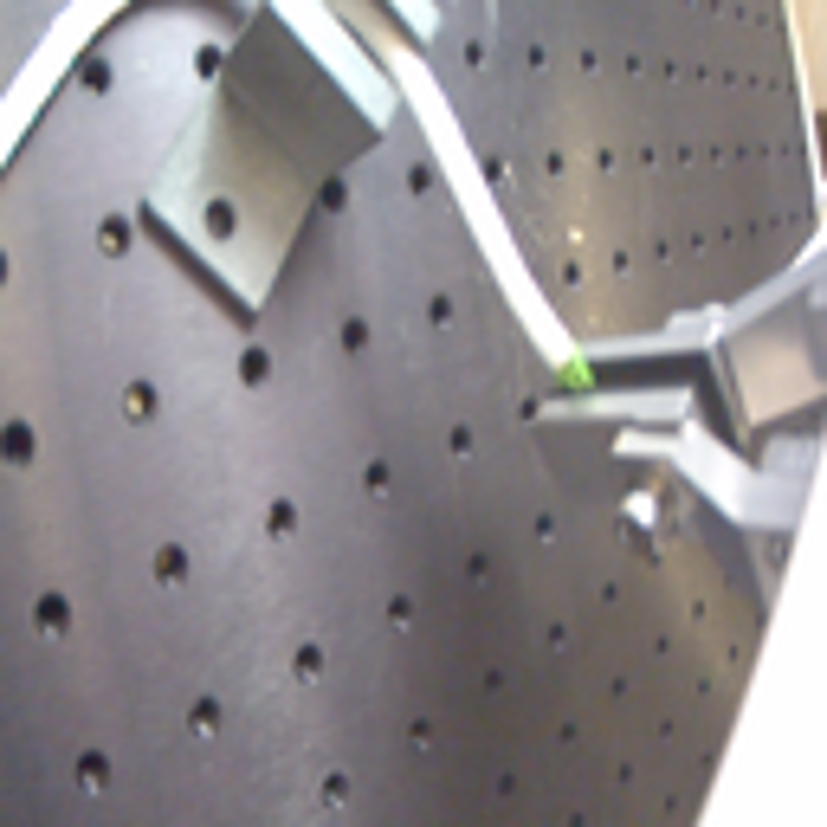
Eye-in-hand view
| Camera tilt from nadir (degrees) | 35 |
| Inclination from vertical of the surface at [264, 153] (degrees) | 89 |
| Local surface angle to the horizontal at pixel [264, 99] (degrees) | 88 |
